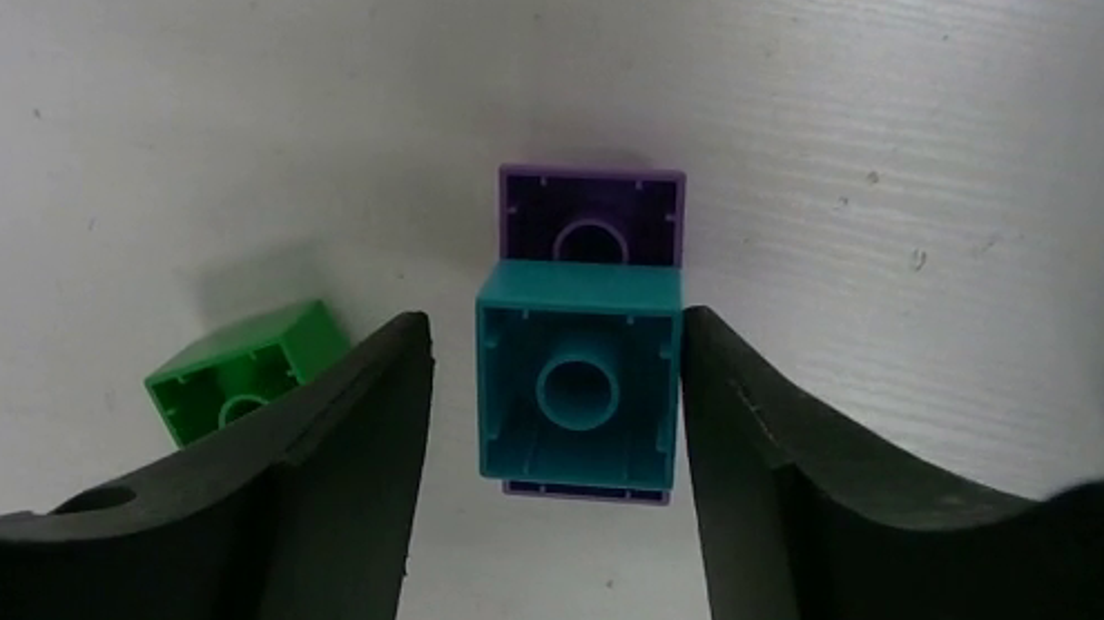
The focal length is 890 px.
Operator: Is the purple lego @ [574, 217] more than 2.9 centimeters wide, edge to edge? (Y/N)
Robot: N
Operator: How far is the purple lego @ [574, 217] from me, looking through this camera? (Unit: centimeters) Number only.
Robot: 15
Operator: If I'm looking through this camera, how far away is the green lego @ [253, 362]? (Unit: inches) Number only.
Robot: 7
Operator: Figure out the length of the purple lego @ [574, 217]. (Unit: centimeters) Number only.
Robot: 3
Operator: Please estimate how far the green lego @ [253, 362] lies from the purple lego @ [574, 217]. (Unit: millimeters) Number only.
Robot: 69
